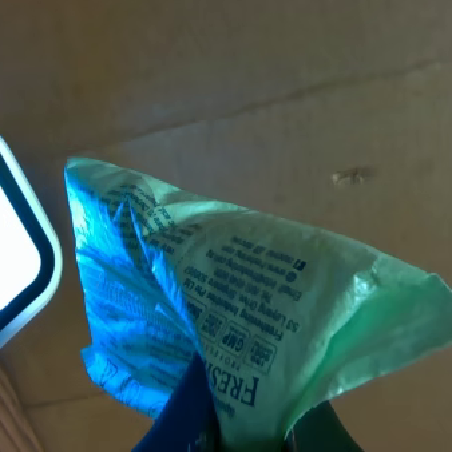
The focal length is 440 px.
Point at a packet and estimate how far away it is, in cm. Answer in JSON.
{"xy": [215, 280], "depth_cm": 8.4}
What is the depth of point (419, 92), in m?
0.208
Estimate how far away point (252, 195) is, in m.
0.232
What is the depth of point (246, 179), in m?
0.230
